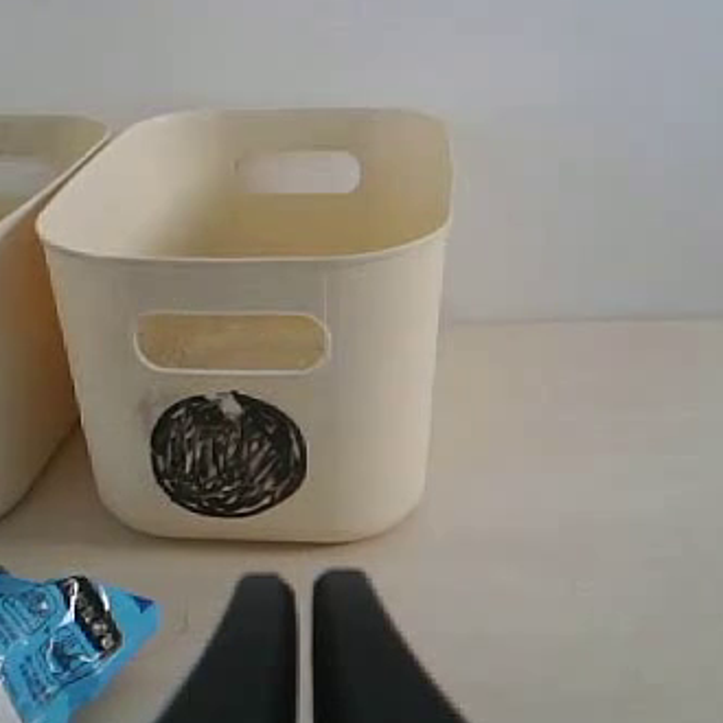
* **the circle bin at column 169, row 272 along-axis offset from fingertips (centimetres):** 30.1
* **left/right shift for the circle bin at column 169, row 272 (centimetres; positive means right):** -5.0
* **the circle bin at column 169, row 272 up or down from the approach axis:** down
